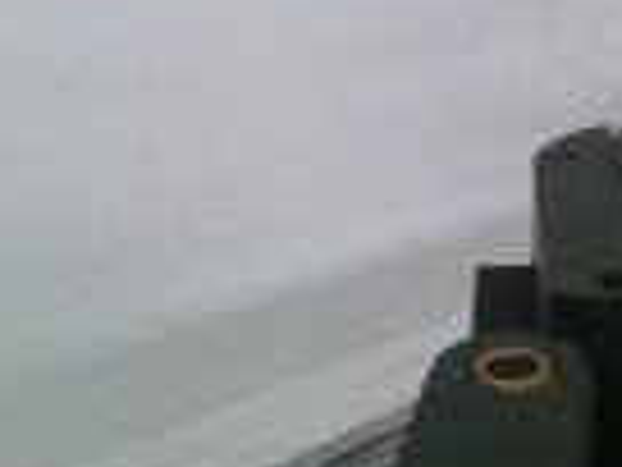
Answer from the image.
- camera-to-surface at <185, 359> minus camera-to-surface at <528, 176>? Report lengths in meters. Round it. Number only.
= -0.08
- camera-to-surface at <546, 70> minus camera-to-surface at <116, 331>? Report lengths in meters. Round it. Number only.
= 0.12
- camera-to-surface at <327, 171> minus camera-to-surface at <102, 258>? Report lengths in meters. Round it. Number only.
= 0.04
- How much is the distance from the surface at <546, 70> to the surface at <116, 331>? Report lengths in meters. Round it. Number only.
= 0.18
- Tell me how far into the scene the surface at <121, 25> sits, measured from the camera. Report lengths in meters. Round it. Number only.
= 0.27
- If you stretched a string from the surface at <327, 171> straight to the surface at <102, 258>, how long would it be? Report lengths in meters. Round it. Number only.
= 0.07
